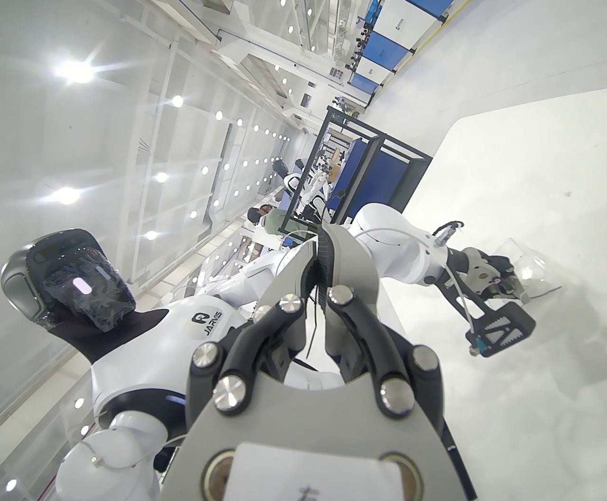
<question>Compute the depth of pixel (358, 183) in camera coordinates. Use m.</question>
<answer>1.40 m.</answer>
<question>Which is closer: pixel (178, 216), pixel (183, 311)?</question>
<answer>Pixel (183, 311).</answer>
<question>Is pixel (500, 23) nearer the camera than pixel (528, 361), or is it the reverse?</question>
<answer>Pixel (528, 361).</answer>
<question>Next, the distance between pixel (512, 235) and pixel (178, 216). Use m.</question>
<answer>6.00 m.</answer>
